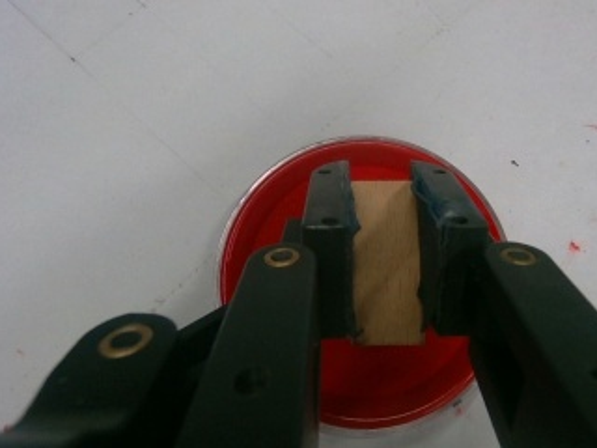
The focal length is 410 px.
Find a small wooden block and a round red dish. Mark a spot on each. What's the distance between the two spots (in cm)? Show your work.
Small wooden block: at (387, 238), depth ≈ 9.5 cm
Round red dish: at (387, 385), depth ≈ 10.2 cm
Offset in the image plane ≈ 3.7 cm
Depth offset = 10.2 − 9.5 = 0.7 cm
Total distance = √(offset in the image plane² + depth offset²) = √(3.7² + 0.7²) = 3.8 cm
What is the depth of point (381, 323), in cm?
9.1
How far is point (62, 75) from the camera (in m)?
0.134
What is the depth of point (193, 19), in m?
0.141
